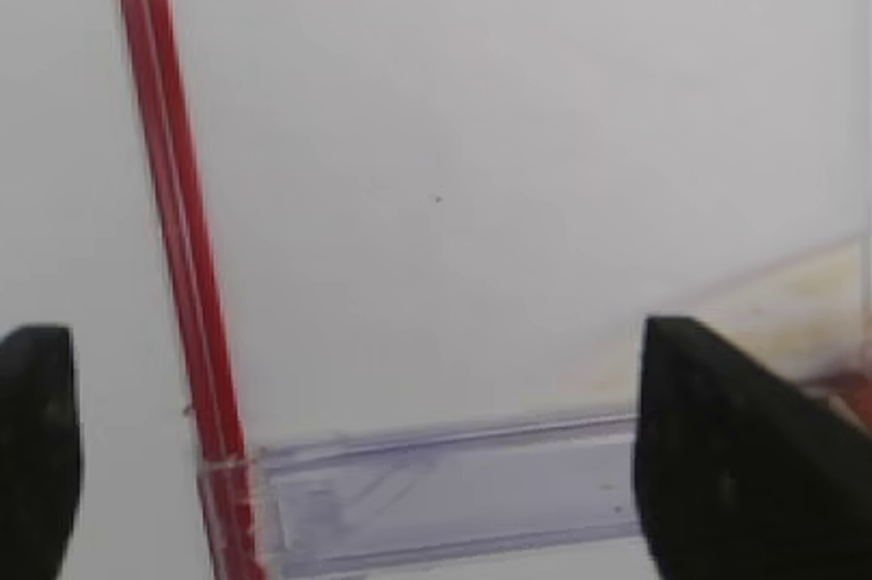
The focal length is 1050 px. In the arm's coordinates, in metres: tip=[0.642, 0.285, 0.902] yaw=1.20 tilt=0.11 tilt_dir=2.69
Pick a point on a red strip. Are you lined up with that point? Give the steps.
Red strip: pixel (169, 149)
Going straight down, the gripper lands at: (347, 133)
Gap right in the picture ≈ -0.040 m
Gap up in the picture ≈ -0.004 m
Picture right, in the arm's axes = (cos(yaw), sin(yaw)) = (cos(1.20), sin(1.20)) = (0.362, 0.932)
Picture up, in the arm's axes = (-sin(yaw), cos(yaw)) = (-0.932, 0.362)
Move = gap right * picture right + gap up * picture up = -0.040 * (0.362, 0.932) + (-0.004) * (-0.932, 0.362) = (-0.011, -0.039) m
Target = tip + move = (0.642, 0.285) + (-0.011, -0.039) = (0.631, 0.246) m
Length of the move = sqrt((-0.011)^2 + (-0.039)^2) = 0.041 m
Lined up (within 0.02 m)? 0.041 >= 0.02, so no
